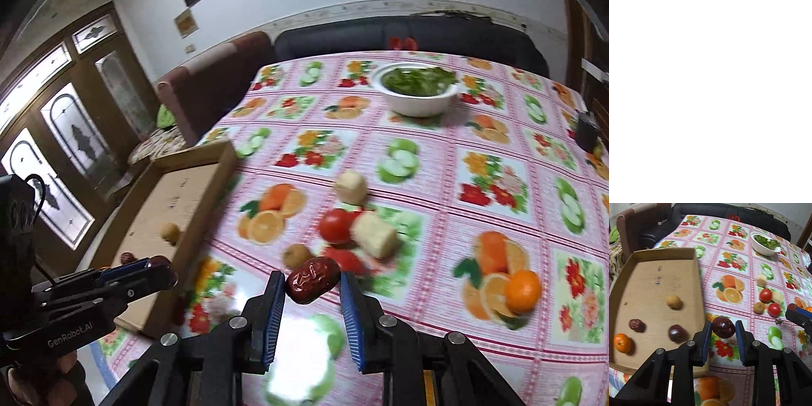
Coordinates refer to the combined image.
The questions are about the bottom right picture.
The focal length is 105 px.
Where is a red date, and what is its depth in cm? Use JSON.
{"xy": [636, 324], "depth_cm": 13.2}
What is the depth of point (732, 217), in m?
1.054
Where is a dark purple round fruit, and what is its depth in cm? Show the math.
Location: (723, 327)
Endpoints: (715, 335), (730, 320)
Size in pixels = sqrt((730 - 715)^2 + (335 - 320)^2) = 21 px
Physical size: about 2.5 cm
Distance = focal length * physical size / size in pixels = 105 * 2.5 / 21 = 12.5 cm
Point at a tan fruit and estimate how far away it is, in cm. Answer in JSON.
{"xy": [673, 301], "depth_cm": 17.7}
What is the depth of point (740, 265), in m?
0.324
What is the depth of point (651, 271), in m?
0.228
